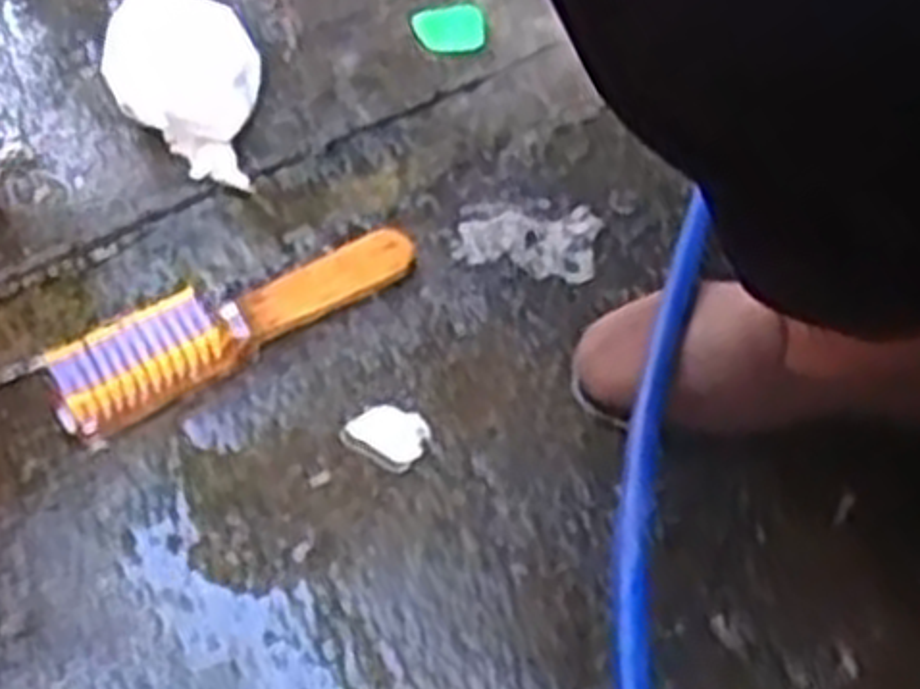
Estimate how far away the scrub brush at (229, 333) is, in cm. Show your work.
Edges: (54, 407), (410, 237)
Real size across the view ≈ 23.5 cm
Size in the image = sqrt((410 - 54)^2 + (407 - 237)^2) = 395 px
Focal length ≈ 1490 px
Distance from the camera = focal length * real size / size in the image = 1490 * 23.5 / 395 = 88.6 cm
